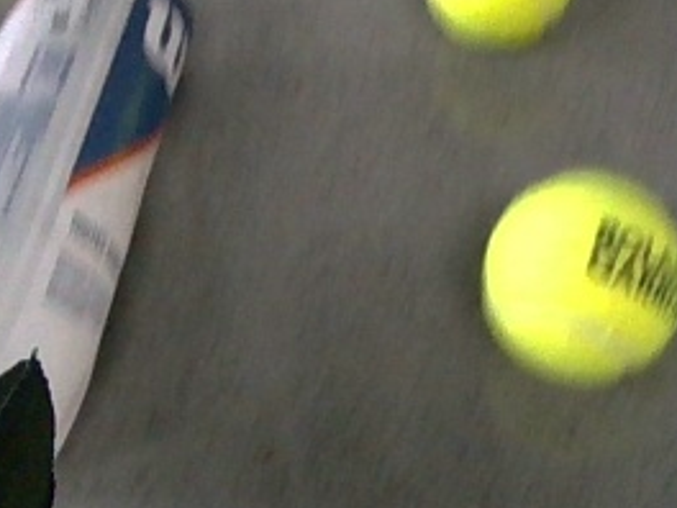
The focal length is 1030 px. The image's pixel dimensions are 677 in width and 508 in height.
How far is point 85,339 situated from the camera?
352 mm

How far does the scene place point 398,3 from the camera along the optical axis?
493 mm

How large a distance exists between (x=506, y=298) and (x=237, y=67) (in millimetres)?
202

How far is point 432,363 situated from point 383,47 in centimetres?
17.3

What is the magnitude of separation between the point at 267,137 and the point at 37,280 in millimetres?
142

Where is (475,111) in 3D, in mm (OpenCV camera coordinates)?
(60, -63, 442)

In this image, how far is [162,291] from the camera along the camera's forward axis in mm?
403

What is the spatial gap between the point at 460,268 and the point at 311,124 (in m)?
0.103

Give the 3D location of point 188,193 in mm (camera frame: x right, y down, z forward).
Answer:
(-63, -26, 432)

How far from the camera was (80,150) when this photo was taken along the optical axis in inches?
14.24

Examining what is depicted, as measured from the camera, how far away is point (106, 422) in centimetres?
37.3

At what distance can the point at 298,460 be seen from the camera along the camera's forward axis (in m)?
0.355

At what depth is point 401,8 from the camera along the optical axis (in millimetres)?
491

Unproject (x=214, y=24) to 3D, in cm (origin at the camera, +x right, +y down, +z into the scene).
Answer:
(-6.1, -11.4, 49.9)

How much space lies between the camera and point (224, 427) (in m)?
0.365

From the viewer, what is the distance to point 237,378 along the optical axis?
0.376 meters

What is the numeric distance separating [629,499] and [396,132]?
0.183 m

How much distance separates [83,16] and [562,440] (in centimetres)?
23.5
